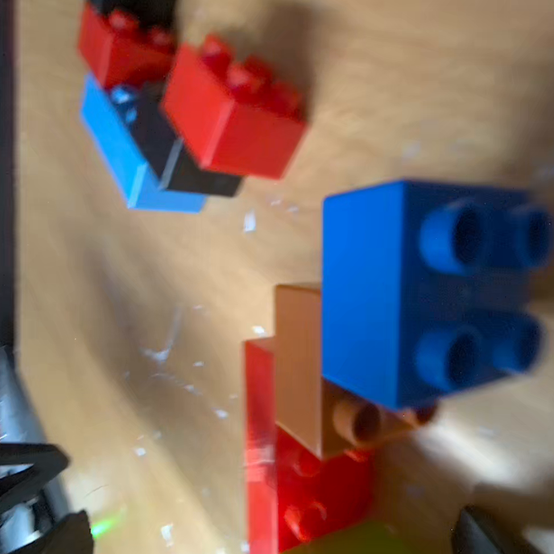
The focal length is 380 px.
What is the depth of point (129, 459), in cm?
24.0
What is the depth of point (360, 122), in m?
0.104
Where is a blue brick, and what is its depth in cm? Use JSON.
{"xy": [103, 113], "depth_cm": 14.9}
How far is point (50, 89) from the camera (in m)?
0.273
